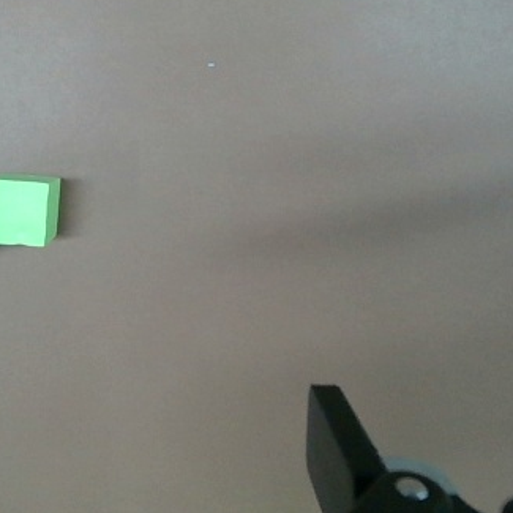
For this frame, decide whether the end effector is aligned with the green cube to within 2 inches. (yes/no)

no

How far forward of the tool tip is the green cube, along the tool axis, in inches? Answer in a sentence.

The forward offset of the green cube from the gripper's fingertips along the tool axis is 16.0 inches.

